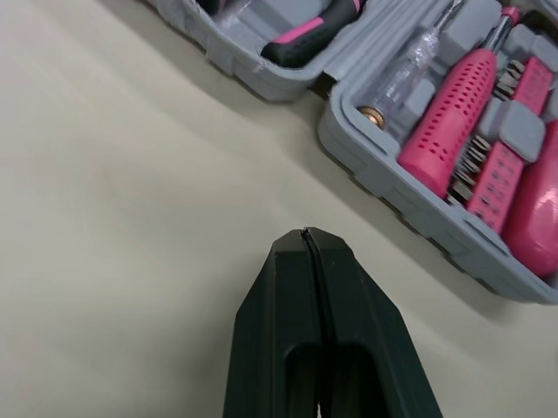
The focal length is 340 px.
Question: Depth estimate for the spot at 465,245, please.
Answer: 12.5 cm

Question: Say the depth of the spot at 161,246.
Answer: 10.8 cm

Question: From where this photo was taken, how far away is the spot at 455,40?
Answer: 16.8 cm

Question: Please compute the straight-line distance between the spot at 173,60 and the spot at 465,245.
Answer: 13.0 cm

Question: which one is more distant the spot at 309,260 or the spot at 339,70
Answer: the spot at 339,70

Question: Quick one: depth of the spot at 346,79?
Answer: 13.0 cm

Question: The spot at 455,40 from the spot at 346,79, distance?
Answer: 8.1 cm

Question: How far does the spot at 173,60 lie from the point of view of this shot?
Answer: 13.2 cm

